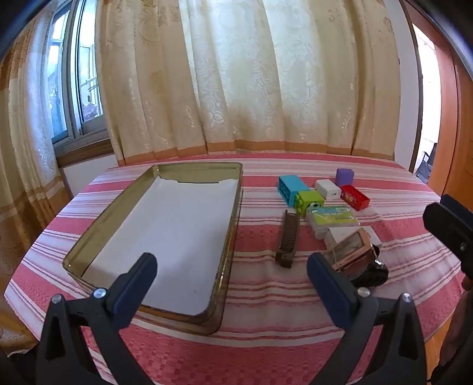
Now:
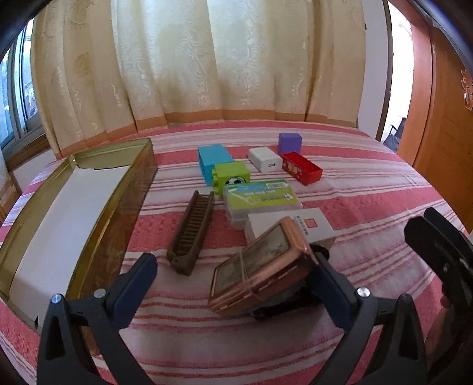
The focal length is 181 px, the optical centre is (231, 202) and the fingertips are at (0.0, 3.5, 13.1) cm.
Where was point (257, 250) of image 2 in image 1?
[344, 246]
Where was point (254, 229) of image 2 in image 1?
[335, 237]
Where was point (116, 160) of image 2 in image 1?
[200, 177]
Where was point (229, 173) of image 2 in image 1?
[310, 198]
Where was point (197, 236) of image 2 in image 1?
[295, 241]
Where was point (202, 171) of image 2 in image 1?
[284, 195]
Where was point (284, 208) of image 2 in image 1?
[349, 225]
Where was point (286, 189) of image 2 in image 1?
[349, 213]
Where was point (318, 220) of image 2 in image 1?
[371, 233]
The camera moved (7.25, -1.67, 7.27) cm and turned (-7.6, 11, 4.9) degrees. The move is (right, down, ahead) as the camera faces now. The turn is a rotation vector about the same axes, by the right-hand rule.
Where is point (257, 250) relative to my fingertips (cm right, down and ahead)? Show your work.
Match in image 1: (344, 246)
Lens distortion: too large to triangulate
Estimated depth ≈ 11.1 cm
Right of the camera = (x - centre x) × depth / focal length = (257 - 231) × 11.1 / 181 = 1.6 cm
Down from the camera = (y - centre y) × depth / focal length = (250 - 202) × 11.1 / 181 = 2.9 cm
Offset = (right, down, depth) - fingertips = (1.6, 2.9, 11.1) - (0.0, 3.5, 13.1) = (1.6, -0.6, -2.0) cm
Would closing now pinch that exact spot? yes
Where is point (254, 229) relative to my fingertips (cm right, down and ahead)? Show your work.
Match in image 1: (335, 237)
Lens distortion: too large to triangulate
Estimated depth ≈ 15.0 cm
Right of the camera = (x - centre x) × depth / focal length = (254 - 231) × 15.0 / 181 = 1.9 cm
Down from the camera = (y - centre y) × depth / focal length = (229 - 202) × 15.0 / 181 = 2.2 cm
Offset = (right, down, depth) - fingertips = (1.9, 2.2, 15.0) - (0.0, 3.5, 13.1) = (1.9, -1.3, 1.9) cm
Would closing now pinch that exact spot? no
